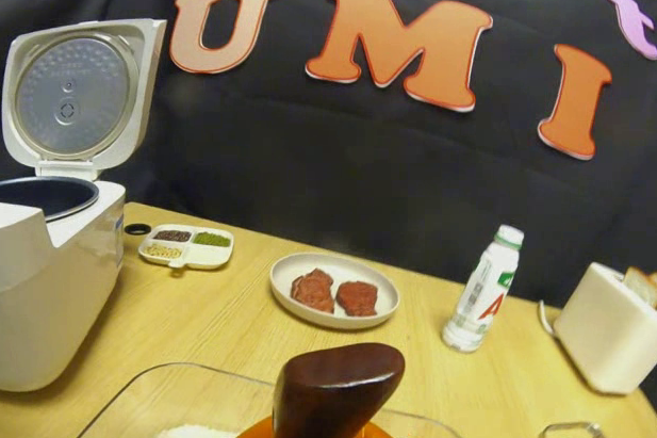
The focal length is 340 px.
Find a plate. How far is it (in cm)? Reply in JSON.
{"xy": [293, 265], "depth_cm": 62.6}
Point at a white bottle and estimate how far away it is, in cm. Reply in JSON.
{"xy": [492, 276], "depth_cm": 42.4}
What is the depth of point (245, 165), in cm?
83.3
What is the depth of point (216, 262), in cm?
60.8
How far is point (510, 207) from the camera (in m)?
0.706
